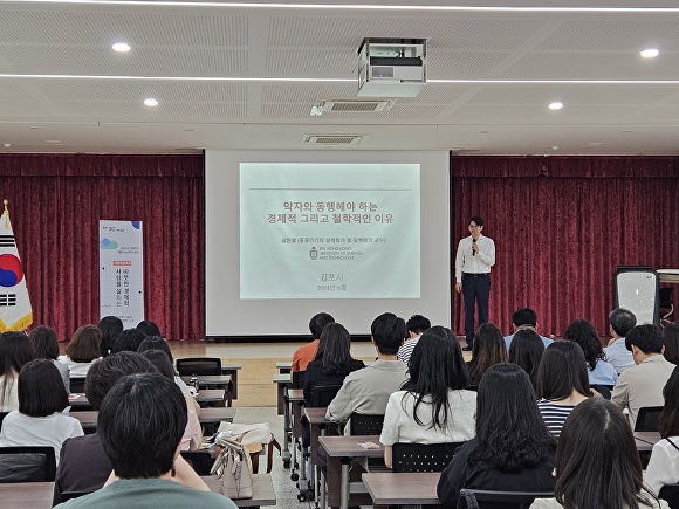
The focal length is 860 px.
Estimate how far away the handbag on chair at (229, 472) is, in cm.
282.8
